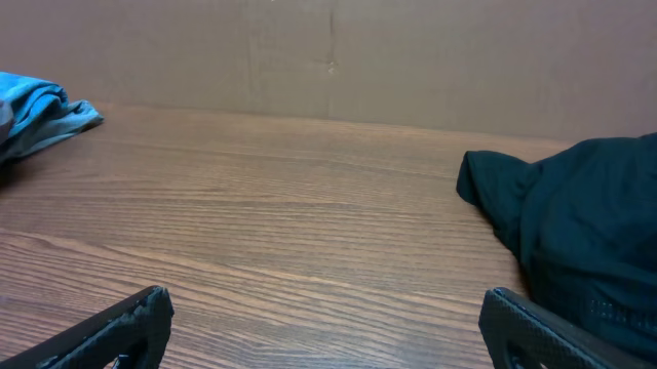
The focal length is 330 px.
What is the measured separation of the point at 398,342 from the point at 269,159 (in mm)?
325

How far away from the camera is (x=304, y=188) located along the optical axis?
0.442m

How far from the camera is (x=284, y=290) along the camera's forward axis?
30.4 cm

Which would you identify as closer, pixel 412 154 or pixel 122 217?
pixel 122 217

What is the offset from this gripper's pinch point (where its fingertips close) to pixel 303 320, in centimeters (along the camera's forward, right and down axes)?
(18.4, -1.8, 8.1)

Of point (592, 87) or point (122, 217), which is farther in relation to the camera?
point (592, 87)

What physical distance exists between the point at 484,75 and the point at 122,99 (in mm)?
706

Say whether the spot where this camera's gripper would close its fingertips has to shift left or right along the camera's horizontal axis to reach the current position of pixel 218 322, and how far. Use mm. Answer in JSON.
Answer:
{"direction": "left", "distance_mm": 89}

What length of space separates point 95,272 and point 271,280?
0.559 feet

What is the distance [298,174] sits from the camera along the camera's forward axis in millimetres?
469

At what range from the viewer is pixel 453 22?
520 mm

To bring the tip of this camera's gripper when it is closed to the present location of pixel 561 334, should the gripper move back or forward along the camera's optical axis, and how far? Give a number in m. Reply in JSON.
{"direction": "back", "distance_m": 0.029}

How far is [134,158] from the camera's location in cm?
50.1

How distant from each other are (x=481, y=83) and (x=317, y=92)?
28.4cm

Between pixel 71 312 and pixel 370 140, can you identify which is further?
pixel 370 140

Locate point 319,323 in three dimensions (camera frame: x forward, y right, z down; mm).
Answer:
(276, -5, 117)

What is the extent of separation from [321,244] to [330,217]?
0.148ft

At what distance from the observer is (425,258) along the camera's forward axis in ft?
1.113

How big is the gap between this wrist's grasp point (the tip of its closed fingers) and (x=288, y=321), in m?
0.202

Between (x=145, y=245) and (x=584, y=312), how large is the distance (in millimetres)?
401

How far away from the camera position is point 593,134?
22.29 inches

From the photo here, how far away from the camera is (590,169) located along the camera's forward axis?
33.4 cm

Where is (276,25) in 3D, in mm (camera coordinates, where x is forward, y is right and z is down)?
(567, -83, -271)

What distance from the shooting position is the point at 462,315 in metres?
0.284

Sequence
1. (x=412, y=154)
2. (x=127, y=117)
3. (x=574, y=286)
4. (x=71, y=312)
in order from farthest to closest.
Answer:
(x=127, y=117) → (x=412, y=154) → (x=71, y=312) → (x=574, y=286)

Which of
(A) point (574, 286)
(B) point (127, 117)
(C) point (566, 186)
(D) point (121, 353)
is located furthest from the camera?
(B) point (127, 117)

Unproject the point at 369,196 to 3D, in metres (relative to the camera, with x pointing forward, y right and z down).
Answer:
(0.428, 0.056, 0.017)
